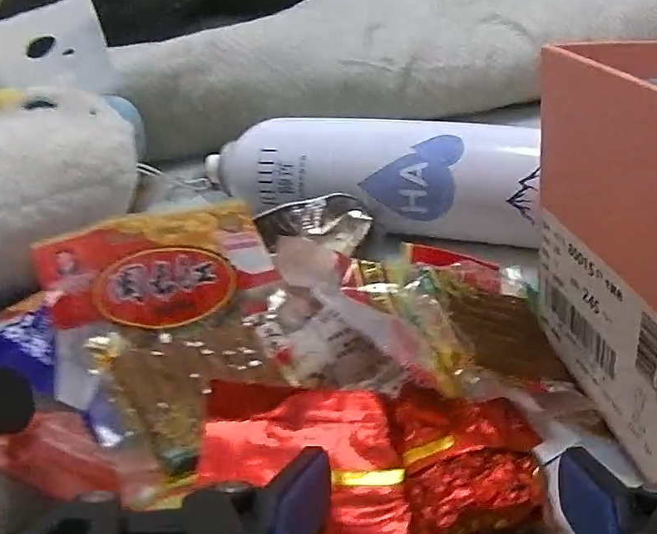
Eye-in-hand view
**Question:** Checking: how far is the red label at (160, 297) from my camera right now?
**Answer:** It's about 22.8 centimetres away.

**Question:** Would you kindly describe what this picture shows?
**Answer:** The picture shows a pile of shiny, colourful snack packets in front of a white bottle, with a salmon-pink box on the right, pale soft items behind, and dark gripper fingers at the bottom edge.

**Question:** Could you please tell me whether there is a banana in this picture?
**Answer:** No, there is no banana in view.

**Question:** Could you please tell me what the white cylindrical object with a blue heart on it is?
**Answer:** It appears to be a white bottle or canister lying on its side.

